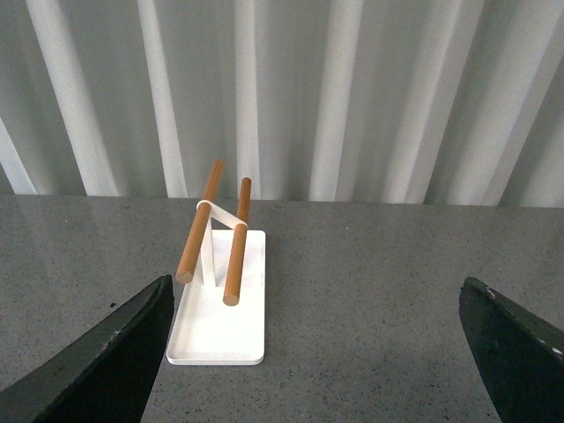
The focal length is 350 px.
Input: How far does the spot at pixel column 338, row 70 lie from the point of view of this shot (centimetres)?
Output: 56.8 centimetres
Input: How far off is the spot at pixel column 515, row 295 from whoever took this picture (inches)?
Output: 19.6 inches
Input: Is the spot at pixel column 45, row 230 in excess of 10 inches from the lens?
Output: Yes
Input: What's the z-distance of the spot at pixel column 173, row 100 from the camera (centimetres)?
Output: 58.6 centimetres
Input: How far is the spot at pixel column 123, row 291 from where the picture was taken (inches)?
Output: 18.7 inches
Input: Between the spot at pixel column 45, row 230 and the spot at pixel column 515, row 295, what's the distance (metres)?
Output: 0.749 metres
